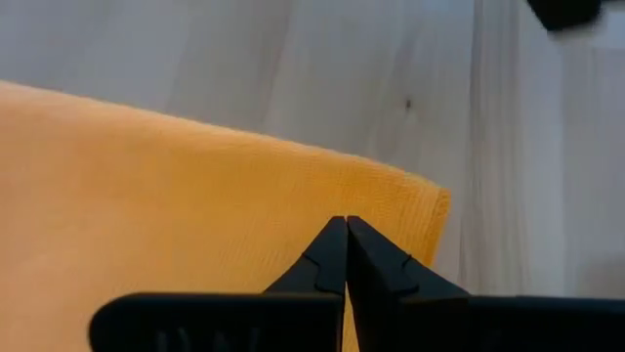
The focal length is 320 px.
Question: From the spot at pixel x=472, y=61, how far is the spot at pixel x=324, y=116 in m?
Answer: It comes to 0.08 m.

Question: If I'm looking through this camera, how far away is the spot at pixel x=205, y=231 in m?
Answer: It's about 0.13 m away.

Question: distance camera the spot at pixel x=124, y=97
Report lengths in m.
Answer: The depth is 0.15 m.

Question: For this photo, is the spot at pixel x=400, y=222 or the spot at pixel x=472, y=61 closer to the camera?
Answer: The spot at pixel x=400, y=222 is the nearer one.

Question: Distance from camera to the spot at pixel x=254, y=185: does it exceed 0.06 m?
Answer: Yes.

